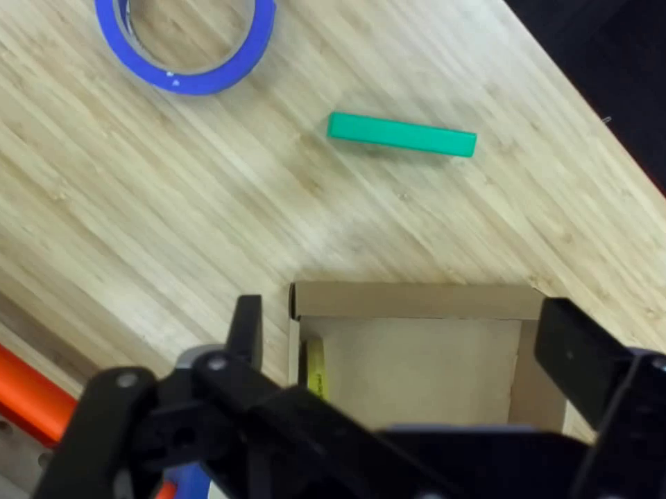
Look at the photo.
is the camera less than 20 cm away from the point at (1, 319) no
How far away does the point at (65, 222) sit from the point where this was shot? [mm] 337 mm
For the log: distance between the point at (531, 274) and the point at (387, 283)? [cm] 10.6 cm
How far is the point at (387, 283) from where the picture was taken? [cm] 36.4 cm
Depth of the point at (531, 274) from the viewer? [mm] 375 mm
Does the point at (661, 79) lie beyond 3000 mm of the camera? no
